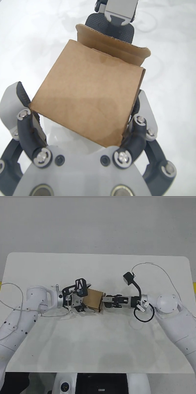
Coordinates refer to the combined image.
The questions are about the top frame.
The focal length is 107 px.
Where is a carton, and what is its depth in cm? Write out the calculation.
Position in the image: (90, 97)
Edges: (72, 130), (107, 36)
Apparent size = sqrt((107 - 72)^2 + (130 - 36)^2) = 100 px
Actual size: about 8.1 cm
Depth = focal length * actual size / apparent size = 107 * 8.1 / 100 = 8.7 cm
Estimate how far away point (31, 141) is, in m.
0.067
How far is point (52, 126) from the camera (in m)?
0.156
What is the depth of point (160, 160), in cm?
6.5
